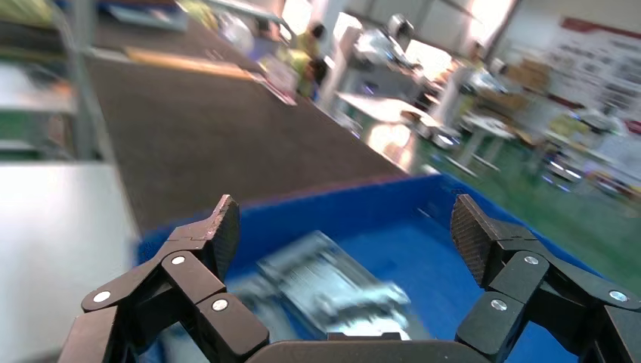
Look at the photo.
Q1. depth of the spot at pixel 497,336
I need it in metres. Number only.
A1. 0.07

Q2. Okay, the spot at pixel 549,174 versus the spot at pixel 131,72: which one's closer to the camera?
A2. spot at pixel 131,72

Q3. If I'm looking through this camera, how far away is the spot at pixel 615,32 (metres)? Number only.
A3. 4.18

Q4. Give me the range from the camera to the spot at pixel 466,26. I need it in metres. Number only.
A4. 4.64

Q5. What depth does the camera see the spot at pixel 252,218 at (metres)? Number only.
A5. 0.36

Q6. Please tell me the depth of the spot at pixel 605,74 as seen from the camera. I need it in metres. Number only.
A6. 4.30

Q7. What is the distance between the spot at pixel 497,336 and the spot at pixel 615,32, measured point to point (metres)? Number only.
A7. 5.88

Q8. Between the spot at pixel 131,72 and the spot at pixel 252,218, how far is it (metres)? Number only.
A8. 0.72

